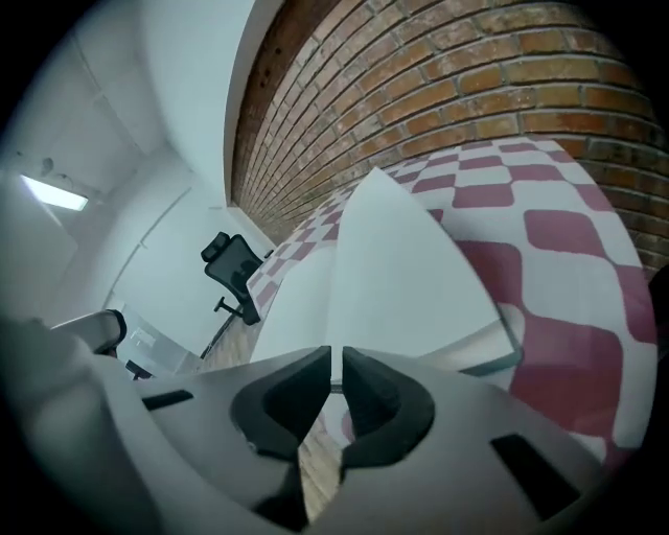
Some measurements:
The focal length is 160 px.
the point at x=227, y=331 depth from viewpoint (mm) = 2525
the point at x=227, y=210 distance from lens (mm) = 2330
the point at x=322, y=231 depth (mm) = 416
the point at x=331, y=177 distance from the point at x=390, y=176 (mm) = 375
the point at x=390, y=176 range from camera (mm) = 425
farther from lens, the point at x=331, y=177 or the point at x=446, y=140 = point at x=331, y=177
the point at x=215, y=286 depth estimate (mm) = 2437
